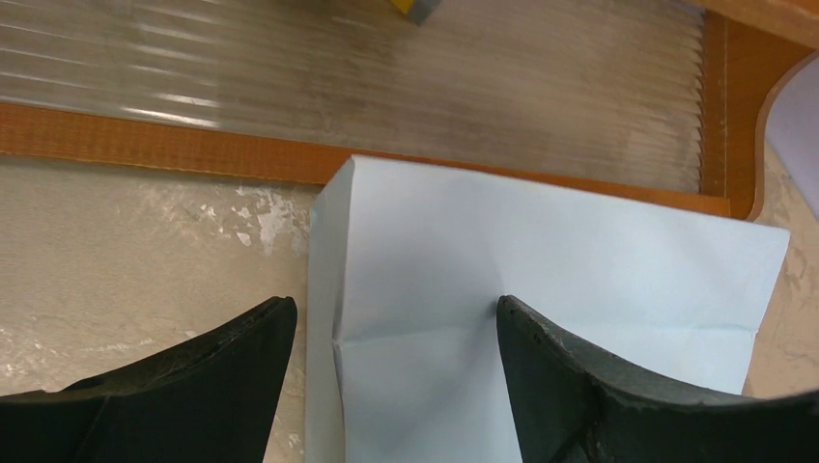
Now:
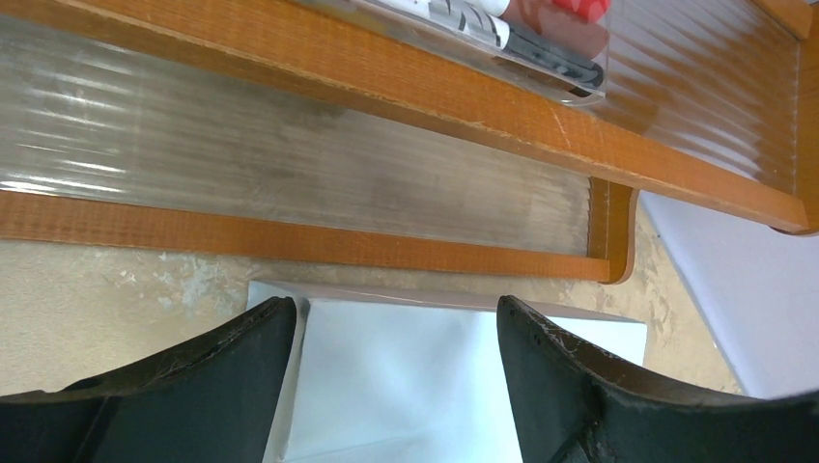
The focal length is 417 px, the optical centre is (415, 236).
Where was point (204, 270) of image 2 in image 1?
[279, 206]
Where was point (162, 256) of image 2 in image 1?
[239, 190]
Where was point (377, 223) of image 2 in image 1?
[456, 156]
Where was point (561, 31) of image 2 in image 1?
out of view
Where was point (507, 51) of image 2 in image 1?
out of view
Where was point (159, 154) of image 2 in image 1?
[231, 85]
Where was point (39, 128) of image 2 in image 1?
[120, 62]
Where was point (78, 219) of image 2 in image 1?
[157, 144]
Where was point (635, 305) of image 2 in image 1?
hidden
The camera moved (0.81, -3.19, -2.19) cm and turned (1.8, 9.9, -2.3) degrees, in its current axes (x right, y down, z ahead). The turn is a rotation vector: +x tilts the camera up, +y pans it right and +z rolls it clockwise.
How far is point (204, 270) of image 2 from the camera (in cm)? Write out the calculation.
Match in image 1: (279, 206)
Lens distortion: small
Without the rotation = (279, 206) rotated by (-1.8, -9.9, 2.3) degrees = (195, 210)
Parallax in y = 210 - 270 = -60 px
Pixels from centre = 210 - 236 = -26 px
Depth = (focal length * move down - pixels from centre * move ahead) / parallax = (417 * (-3.19) - (-26) * (-2.19)) / (-60) = (-1330.23 - 56.94) / (-60) = -1387.17 / (-60) = 23.1 cm
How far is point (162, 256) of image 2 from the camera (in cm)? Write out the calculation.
Match in image 1: (239, 190)
Lens distortion: small
Without the rotation = (239, 190) rotated by (-1.8, -9.9, 2.3) degrees = (149, 190)
Parallax in y = 190 - 256 = -66 px
Pixels from centre = 190 - 236 = -46 px
Depth = (focal length * move down - pixels from centre * move ahead) / parallax = (417 * (-3.19) - (-46) * (-2.19)) / (-66) = (-1330.23 - 100.74) / (-66) = -1430.97 / (-66) = 21.7 cm
